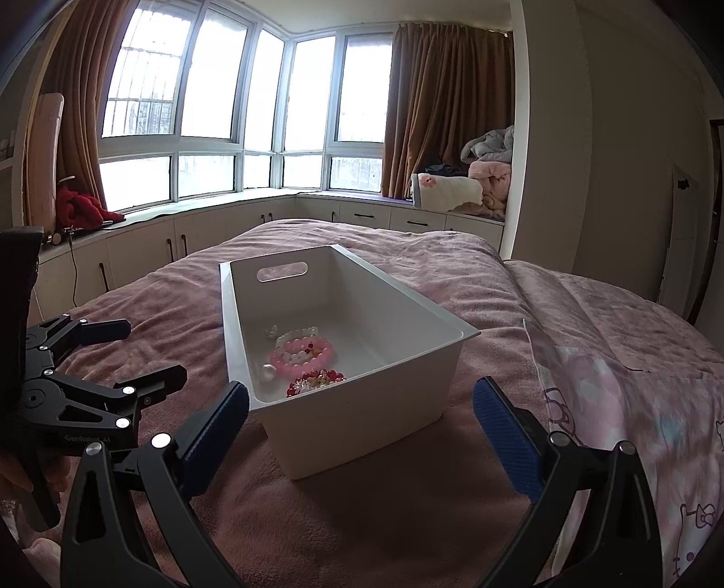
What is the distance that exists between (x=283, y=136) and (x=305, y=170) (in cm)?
44.4

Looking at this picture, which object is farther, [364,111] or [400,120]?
[364,111]

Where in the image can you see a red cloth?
[81,207]

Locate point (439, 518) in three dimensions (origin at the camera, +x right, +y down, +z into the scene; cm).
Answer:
(5.4, 15.1, 14.4)

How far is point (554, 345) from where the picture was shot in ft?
1.090

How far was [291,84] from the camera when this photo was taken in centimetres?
209.6

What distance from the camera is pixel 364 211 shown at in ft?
5.842

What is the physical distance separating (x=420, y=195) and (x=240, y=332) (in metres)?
1.614

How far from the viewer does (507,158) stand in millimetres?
1415

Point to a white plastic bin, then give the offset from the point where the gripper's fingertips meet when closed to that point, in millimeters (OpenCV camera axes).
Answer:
[407,362], offset (28, 3, 47)

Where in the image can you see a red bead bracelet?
(316, 381)

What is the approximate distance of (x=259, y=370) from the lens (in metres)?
0.303

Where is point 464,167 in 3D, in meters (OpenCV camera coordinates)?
(0.775, -1.018, 1.838)

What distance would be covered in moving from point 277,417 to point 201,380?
19.0 cm

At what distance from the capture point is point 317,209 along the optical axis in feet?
6.128

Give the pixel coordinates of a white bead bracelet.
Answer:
(296,334)

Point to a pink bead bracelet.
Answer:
(302, 357)

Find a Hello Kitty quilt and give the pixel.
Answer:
(633, 407)

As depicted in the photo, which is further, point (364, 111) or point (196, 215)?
point (364, 111)

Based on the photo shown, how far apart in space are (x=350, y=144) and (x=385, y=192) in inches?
22.45

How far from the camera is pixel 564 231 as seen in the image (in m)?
1.127

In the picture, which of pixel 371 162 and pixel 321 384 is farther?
pixel 371 162

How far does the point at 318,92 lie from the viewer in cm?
207.4
